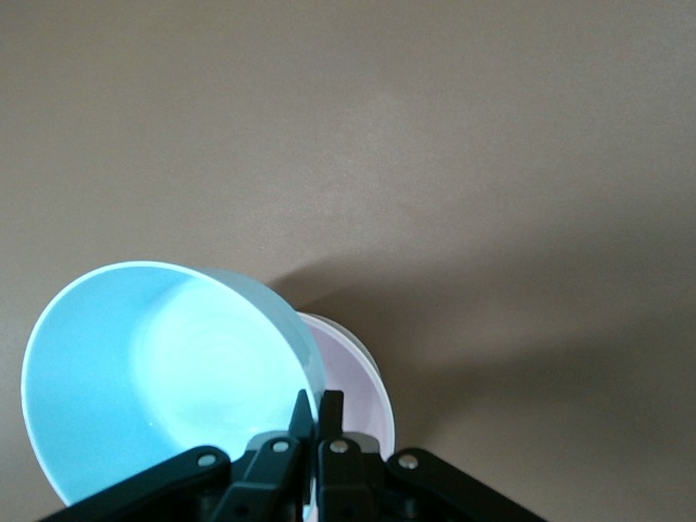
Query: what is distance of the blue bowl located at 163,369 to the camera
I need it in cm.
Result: ~19.6 centimetres
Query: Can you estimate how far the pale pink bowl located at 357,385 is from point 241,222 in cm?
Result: ~11.7 centimetres
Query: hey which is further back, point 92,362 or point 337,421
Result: point 92,362
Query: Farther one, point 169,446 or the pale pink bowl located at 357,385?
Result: the pale pink bowl located at 357,385
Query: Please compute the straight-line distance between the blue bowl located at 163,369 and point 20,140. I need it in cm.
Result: ~21.2 centimetres
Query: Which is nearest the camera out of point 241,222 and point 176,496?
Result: point 176,496
